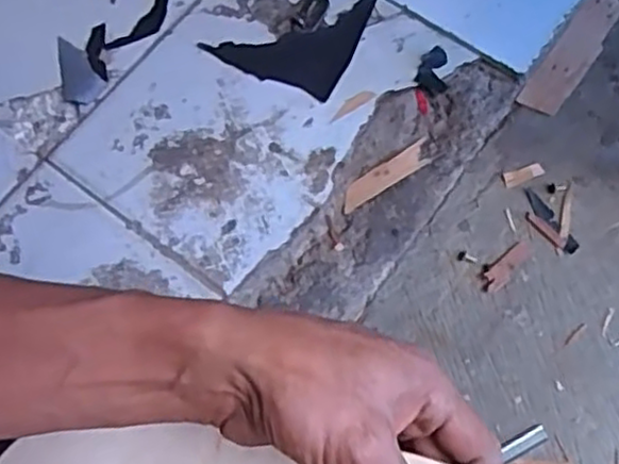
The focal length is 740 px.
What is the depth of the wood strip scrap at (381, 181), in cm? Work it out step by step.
Opposite edges: (343, 202), (423, 151)
True size ≈ 8.1 cm
Size in pixels = sqrt((423 - 343)^2 + (202 - 151)^2) = 95 px
Distance from the camera = focal length * true size / size in pixels = 740 * 8.1 / 95 = 63.1 cm
